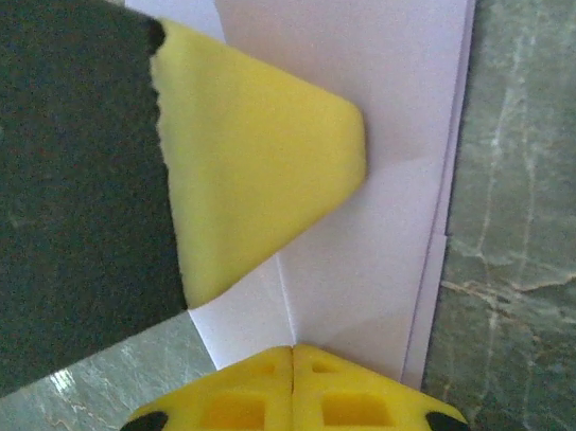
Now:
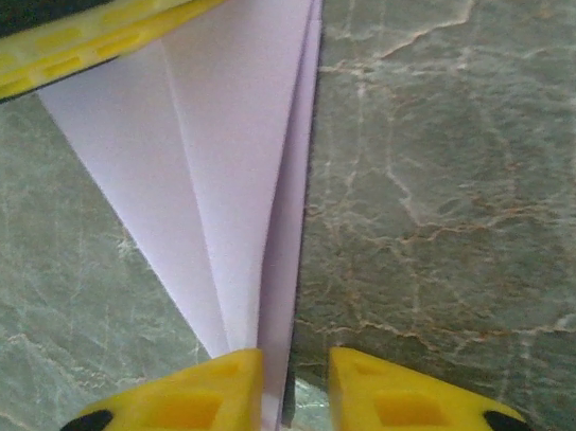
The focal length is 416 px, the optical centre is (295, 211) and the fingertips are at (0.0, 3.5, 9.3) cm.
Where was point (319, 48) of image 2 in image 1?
[444, 261]
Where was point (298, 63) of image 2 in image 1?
[415, 272]
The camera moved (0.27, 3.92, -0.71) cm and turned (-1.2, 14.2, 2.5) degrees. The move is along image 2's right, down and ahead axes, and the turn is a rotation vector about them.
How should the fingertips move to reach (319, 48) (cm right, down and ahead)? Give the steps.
In image 1: (444, 261)
Lens distortion: small
Corrected for the turn = (444, 261) rotated by (1.2, -14.2, -2.5) degrees = (337, 246)
Disparity in y = 246 - 48 = 198 px
Pixels from centre = 246 - 211 = 35 px
Depth = (focal length · move down - pixels from centre · move ahead) / disparity = (416 · 3.92 - 35 · (-0.71)) / 198 = (1630.72 - (-24.85)) / 198 = 1655.57 / 198 = 8.4 cm
Right of the camera = (x - centre x) · depth / focal length = (319 - 295) · 8.4 / 416 = 0.5 cm
Down from the camera = (y - centre y) · depth / focal length = (48 - 211) · 8.4 / 416 = -3.3 cm
Offset = (right, down, depth) - fingertips = (0.5, -3.3, 8.4) - (0.0, 3.5, 9.3) = (0.5, -6.8, -0.9) cm
Would the fingertips close on that exact spot? no
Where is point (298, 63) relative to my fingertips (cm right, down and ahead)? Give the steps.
In image 1: (415, 272)
Lens distortion: small
Corrected for the turn = (415, 272) rotated by (1.2, -14.2, -2.5) degrees = (311, 258)
Disparity in y = 258 - 63 = 195 px
Pixels from centre = 258 - 211 = 47 px
Depth = (focal length · move down - pixels from centre · move ahead) / disparity = (416 · 3.92 - 47 · (-0.71)) / 195 = (1630.72 - (-33.37)) / 195 = 1664.09 / 195 = 8.5 cm
Right of the camera = (x - centre x) · depth / focal length = (298 - 295) · 8.5 / 416 = 0.1 cm
Down from the camera = (y - centre y) · depth / focal length = (63 - 211) · 8.5 / 416 = -3.0 cm
Offset = (right, down, depth) - fingertips = (0.1, -3.0, 8.5) - (0.0, 3.5, 9.3) = (0.1, -6.5, -0.8) cm
Would the fingertips close on that exact spot? no
